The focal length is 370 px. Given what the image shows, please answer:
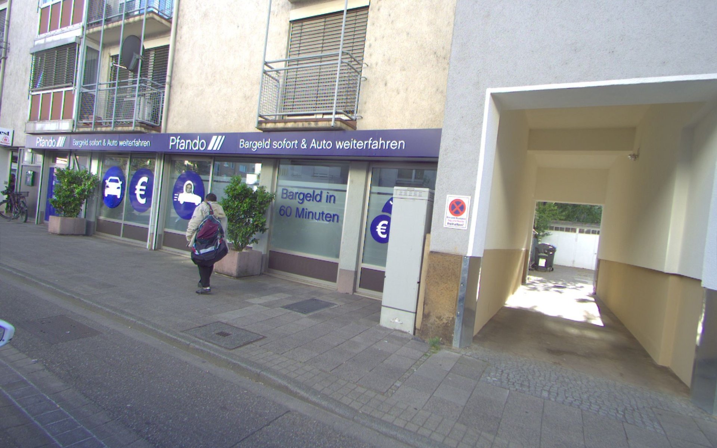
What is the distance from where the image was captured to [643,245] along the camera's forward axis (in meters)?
6.38

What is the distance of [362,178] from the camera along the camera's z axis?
6876 millimetres

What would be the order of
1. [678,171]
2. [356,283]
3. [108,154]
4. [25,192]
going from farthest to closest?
1. [25,192]
2. [108,154]
3. [356,283]
4. [678,171]

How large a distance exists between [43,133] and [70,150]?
1506mm

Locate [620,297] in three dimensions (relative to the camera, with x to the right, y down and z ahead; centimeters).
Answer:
(596, 141, 843)

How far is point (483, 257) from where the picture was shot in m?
4.81

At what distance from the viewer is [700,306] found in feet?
13.9

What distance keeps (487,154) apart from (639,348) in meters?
3.98

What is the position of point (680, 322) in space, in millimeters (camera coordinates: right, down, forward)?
(4163, 1110, 4794)

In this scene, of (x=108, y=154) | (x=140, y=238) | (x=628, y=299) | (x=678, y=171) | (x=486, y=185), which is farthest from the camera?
(x=108, y=154)

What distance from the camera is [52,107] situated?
11320 mm

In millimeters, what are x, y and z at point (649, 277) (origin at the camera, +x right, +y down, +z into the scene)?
(4779, 688, 6077)

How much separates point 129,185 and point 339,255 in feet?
23.8

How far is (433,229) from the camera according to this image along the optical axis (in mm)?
5017

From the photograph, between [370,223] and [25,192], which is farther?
[25,192]

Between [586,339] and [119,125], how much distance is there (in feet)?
37.2

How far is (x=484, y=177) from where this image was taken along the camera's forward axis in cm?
454

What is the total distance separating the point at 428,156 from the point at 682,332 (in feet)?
13.1

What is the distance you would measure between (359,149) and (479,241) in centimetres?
274

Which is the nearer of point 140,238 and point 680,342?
point 680,342

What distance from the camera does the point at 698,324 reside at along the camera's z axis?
13.8 feet

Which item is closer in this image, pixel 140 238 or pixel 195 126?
pixel 195 126

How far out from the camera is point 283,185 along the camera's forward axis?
319 inches
